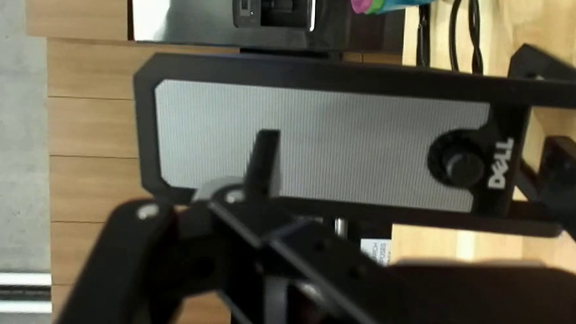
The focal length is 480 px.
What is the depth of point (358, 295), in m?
0.077
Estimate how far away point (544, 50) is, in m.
0.212
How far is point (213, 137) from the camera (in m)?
0.188
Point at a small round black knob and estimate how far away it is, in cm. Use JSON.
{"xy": [464, 165], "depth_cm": 17.4}
